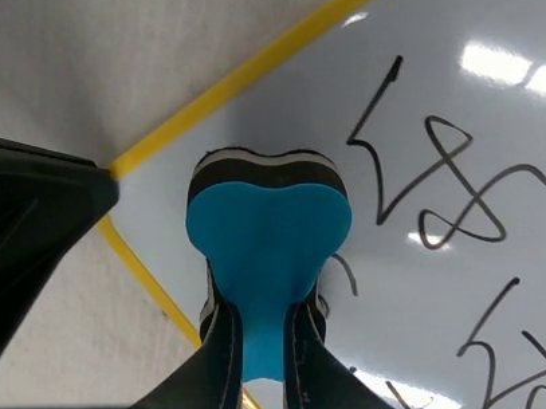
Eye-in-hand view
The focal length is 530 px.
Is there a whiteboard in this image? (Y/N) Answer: Y.
